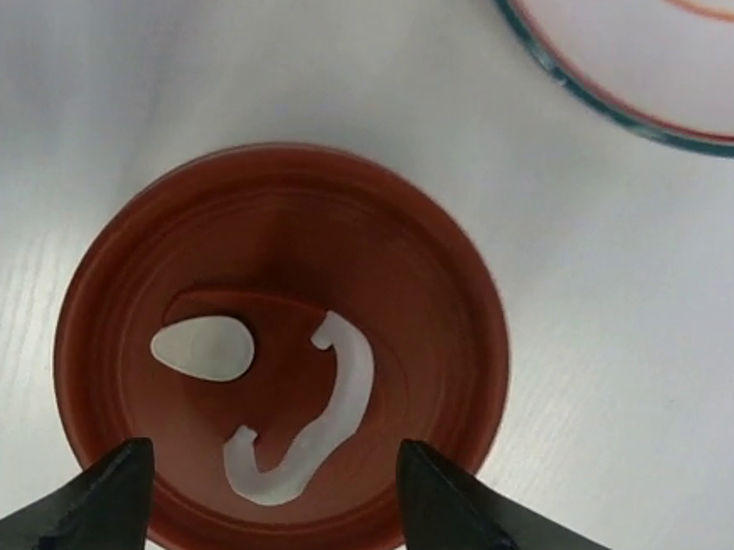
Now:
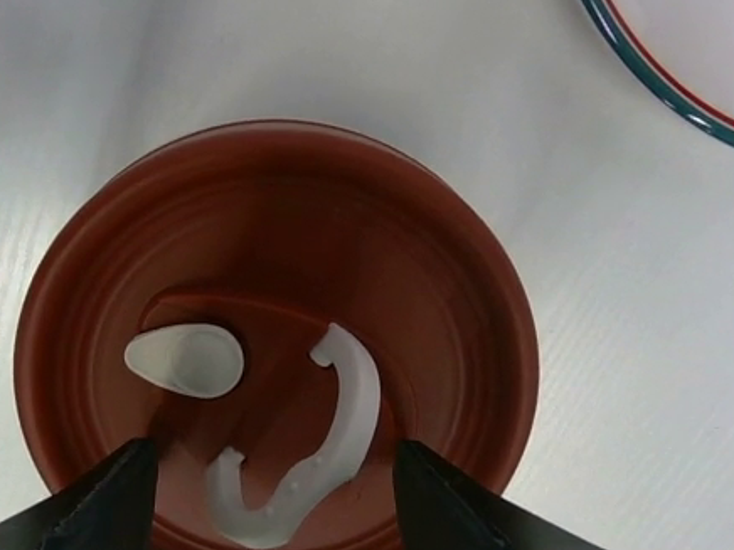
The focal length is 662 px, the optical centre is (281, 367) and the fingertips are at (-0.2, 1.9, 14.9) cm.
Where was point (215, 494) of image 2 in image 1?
[232, 463]
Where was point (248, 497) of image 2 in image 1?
[261, 462]
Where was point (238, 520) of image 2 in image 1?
[253, 481]
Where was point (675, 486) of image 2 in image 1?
[640, 461]
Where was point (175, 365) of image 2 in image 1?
[194, 353]
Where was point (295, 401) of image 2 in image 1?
[299, 379]
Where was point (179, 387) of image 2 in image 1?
[198, 373]
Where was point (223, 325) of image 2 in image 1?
[235, 316]
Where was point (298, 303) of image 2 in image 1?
[301, 296]
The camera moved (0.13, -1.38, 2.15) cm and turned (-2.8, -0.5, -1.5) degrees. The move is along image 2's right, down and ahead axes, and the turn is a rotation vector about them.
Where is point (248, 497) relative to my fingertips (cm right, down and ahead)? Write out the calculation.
In image 1: (261, 462)
Lens distortion: small
Corrected for the turn = (261, 462) rotated by (2.8, 0.5, 1.5) degrees = (265, 429)
Disparity in y = 429 - 497 = -68 px
Pixels from centre = 429 - 367 = 62 px
Depth = (focal length × move down - pixels from centre × move ahead) / disparity = (662 × (-1.38) - 62 × 2.15) / (-68) = (-913.56 - 133.3) / (-68) = -1046.86 / (-68) = 15.4 cm
Right of the camera = (x - centre x) × depth / focal length = (248 - 281) × 15.4 / 662 = -0.8 cm
Down from the camera = (y - centre y) × depth / focal length = (497 - 367) × 15.4 / 662 = 3.0 cm
From the fingertips = (right, down, depth) - fingertips = (-0.8, 3.0, 15.4) - (-0.2, 1.9, 14.9) = (-0.6, 1.1, 0.5) cm
Between the fingers? maybe
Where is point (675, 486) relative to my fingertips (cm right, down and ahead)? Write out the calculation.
In image 1: (640, 461)
Lens distortion: small
Corrected for the turn = (640, 461) rotated by (2.8, 0.5, 1.5) degrees = (643, 438)
Disparity in y = 438 - 486 = -48 px
Pixels from centre = 438 - 367 = 71 px
Depth = (focal length × move down - pixels from centre × move ahead) / disparity = (662 × (-1.38) - 71 × 2.15) / (-48) = (-913.56 - 152.65) / (-48) = -1066.21 / (-48) = 22.2 cm
Right of the camera ≈ 13.4 cm
Down from the camera ≈ 4.1 cm
From the fingertips = (right, down, depth) - fingertips = (13.4, 4.1, 22.2) - (-0.2, 1.9, 14.9) = (13.6, 2.2, 7.3) cm
Between the fingers? no
